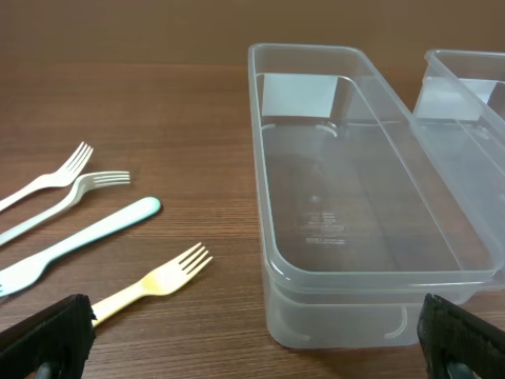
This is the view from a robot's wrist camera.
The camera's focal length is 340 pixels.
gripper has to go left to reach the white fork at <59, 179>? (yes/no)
Yes.
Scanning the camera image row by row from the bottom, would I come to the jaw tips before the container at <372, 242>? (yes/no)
Yes.
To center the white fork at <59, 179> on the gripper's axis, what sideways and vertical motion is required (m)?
0.198 to the left and 0.067 down
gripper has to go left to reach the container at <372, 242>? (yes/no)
No.
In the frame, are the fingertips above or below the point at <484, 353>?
Above.
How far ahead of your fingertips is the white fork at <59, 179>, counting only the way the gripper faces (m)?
0.237
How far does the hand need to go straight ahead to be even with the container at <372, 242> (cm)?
18.5
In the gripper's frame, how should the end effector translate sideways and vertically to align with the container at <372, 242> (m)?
0.103 to the right and 0.105 down
